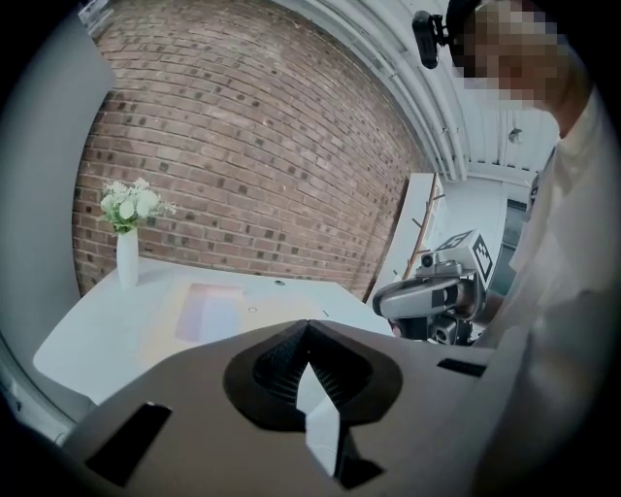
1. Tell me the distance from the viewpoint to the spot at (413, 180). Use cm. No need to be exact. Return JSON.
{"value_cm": 120}
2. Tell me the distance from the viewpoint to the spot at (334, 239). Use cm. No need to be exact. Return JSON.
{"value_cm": 101}
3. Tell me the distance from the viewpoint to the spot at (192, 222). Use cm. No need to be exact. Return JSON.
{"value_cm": 56}
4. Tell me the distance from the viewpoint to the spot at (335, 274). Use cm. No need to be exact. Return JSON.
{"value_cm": 113}
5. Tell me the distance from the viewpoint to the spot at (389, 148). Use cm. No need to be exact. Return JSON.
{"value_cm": 105}
